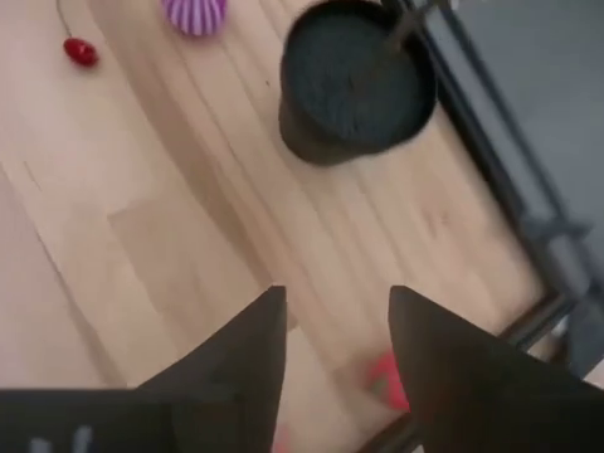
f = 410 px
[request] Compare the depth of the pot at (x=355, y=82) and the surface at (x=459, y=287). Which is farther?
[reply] the surface at (x=459, y=287)
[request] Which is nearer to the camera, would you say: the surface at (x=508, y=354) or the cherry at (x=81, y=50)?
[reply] the surface at (x=508, y=354)
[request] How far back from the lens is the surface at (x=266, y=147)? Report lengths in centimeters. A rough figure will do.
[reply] approx. 36cm
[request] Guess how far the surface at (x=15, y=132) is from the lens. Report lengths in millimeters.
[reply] approx. 309mm
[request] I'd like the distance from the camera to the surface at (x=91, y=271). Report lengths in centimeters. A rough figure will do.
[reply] approx. 31cm
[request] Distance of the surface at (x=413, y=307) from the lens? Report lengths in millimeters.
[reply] approx. 90mm
